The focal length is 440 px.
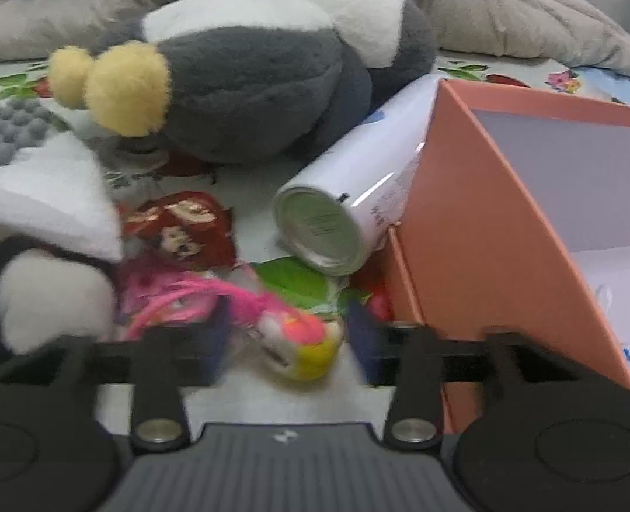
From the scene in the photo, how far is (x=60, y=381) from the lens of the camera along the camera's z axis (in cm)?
7.2

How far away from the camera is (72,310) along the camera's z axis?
0.159 meters

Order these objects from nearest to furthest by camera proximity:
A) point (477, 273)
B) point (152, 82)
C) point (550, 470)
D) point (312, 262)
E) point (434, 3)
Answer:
point (550, 470), point (477, 273), point (152, 82), point (312, 262), point (434, 3)

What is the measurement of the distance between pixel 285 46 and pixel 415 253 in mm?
133

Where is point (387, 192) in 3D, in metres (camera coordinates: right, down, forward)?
(0.039, -0.033, 0.225)

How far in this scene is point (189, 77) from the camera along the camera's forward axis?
0.192 m

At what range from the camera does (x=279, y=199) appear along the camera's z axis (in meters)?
0.232

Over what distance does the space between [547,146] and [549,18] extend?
50.8cm

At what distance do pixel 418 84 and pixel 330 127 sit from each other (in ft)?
0.305

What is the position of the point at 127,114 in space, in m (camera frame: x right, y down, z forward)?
(-0.092, -0.068, 0.190)

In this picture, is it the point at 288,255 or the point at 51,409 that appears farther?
the point at 288,255

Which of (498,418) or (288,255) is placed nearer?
(498,418)

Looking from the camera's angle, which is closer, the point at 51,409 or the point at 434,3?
the point at 51,409

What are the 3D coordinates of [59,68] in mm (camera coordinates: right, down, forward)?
(-172, -123, 236)

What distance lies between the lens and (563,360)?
0.083 meters

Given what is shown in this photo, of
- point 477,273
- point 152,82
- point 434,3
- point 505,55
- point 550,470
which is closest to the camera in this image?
point 550,470

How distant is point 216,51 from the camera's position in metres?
0.201

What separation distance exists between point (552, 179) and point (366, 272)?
0.394ft

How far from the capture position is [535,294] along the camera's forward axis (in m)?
0.114

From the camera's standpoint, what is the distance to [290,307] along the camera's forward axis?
0.188m

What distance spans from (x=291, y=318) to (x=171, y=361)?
9.9cm

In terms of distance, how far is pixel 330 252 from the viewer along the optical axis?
23.5 cm

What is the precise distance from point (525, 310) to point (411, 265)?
0.303ft
